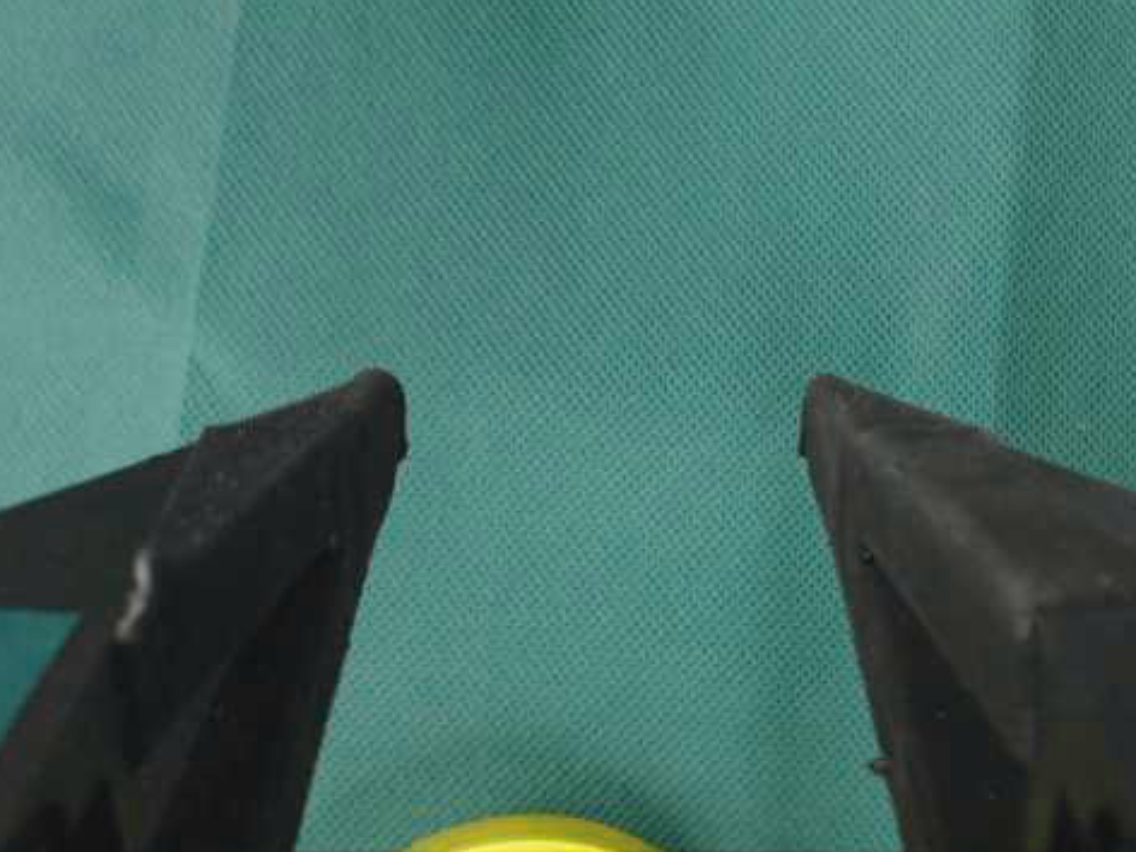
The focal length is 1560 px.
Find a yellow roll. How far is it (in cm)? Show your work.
Position in the image: (528, 838)
Edge pixels: (417, 838), (641, 838)
Span in the image = 641 - 417 = 224 px
Physical span ~ 3.3 cm
Depth = focal length * physical span / span in the image = 1560 * 3.3 / 224 = 23.0 cm
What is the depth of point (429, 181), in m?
0.245
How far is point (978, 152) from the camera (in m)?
0.251
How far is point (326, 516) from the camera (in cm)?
13.3
